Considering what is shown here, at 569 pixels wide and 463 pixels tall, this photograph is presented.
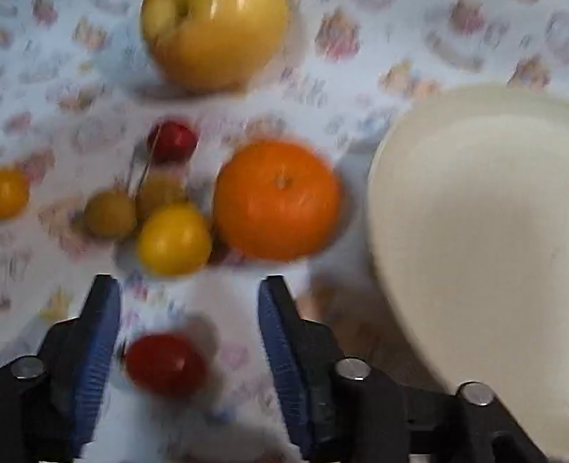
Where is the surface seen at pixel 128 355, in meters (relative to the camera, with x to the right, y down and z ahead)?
(-0.051, 0.044, 0.136)

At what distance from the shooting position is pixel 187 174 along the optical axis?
0.700ft

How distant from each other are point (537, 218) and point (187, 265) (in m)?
0.16

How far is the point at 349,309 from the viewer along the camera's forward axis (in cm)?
16.6

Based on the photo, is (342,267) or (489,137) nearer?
(342,267)

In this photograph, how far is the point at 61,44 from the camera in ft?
1.05

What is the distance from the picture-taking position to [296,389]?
3.32 inches

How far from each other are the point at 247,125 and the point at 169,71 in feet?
0.18

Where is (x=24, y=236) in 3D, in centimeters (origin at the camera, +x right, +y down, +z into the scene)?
(-12.9, 0.5, 18.7)

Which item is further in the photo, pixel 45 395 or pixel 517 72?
pixel 517 72

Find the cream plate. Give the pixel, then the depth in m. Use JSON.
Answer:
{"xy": [544, 263], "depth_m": 0.168}

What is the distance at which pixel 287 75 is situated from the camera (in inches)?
10.61

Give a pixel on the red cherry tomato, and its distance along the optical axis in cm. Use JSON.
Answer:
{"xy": [164, 365], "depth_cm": 13.2}

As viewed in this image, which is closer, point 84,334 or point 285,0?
point 84,334

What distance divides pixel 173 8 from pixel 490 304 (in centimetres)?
22.1

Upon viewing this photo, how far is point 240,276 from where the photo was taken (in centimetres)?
17.6

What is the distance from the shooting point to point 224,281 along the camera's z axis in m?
0.17

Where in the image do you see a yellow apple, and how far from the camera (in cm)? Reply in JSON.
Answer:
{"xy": [215, 15], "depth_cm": 20.6}

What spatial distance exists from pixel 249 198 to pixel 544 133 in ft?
0.58

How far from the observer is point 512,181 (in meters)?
0.20
